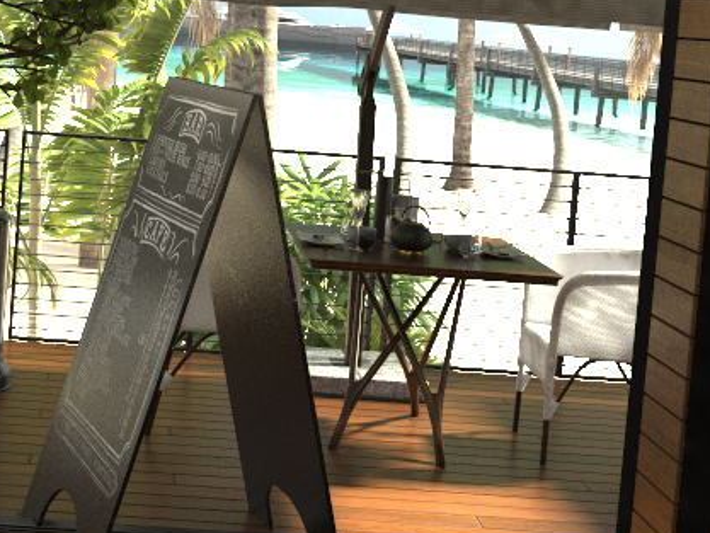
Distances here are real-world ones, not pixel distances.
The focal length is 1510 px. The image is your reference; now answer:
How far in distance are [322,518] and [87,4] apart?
9.53ft

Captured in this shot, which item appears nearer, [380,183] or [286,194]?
[380,183]

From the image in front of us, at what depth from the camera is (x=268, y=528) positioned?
192 inches

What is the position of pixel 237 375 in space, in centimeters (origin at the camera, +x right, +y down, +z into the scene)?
(-37, 34, 479)

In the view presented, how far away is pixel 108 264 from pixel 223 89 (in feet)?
2.59

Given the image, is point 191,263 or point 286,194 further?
point 286,194

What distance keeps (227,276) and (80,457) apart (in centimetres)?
70

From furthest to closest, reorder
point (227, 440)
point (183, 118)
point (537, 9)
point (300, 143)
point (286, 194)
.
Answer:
point (300, 143) → point (286, 194) → point (227, 440) → point (537, 9) → point (183, 118)

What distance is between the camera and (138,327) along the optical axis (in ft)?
13.9

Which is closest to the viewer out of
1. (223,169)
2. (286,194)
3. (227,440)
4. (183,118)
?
(223,169)

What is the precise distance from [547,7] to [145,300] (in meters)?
1.59

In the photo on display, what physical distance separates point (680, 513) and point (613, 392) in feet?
9.30

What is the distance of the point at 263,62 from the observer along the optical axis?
1293 cm

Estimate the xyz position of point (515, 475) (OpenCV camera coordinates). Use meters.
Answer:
(0.57, 0.75, 5.75)

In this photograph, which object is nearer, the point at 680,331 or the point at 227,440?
the point at 680,331

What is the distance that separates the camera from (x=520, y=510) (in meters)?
5.36

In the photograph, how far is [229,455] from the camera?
18.4ft

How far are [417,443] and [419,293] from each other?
19.0ft

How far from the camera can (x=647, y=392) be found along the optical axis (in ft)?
15.3

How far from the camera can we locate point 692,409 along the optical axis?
440cm

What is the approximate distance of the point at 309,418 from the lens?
4.24 m

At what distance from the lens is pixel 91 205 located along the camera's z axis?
11625 mm

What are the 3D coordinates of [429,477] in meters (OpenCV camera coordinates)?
(0.26, 0.75, 5.61)
